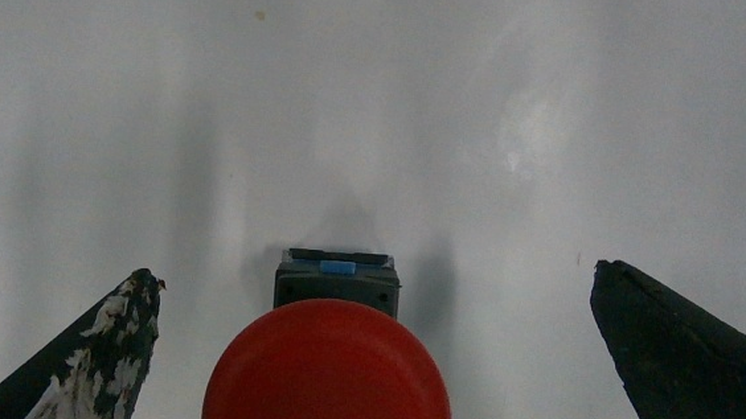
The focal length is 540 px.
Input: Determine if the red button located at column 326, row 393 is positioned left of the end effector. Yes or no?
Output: Yes.
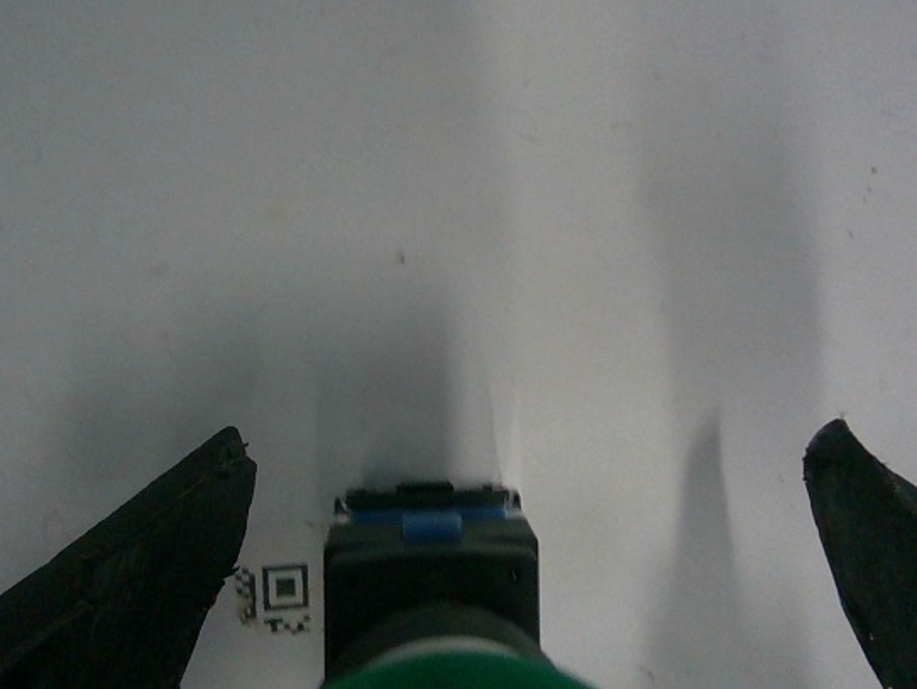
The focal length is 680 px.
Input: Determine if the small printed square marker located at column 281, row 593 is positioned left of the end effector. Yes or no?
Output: Yes.
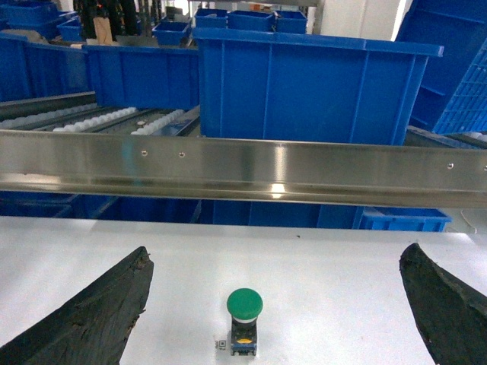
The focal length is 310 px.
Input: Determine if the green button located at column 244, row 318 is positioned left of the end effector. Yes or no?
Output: Yes.
